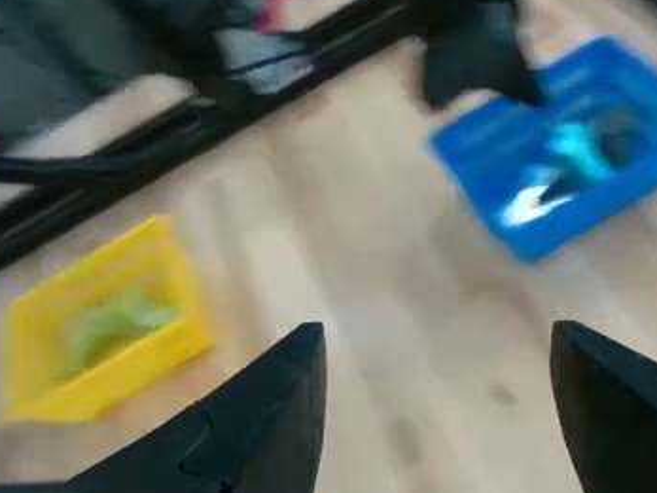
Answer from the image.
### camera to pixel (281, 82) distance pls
approximately 61.5cm

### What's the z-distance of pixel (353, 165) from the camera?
approximately 54.1cm

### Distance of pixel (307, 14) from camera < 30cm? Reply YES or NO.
NO

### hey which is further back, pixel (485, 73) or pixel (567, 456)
pixel (567, 456)

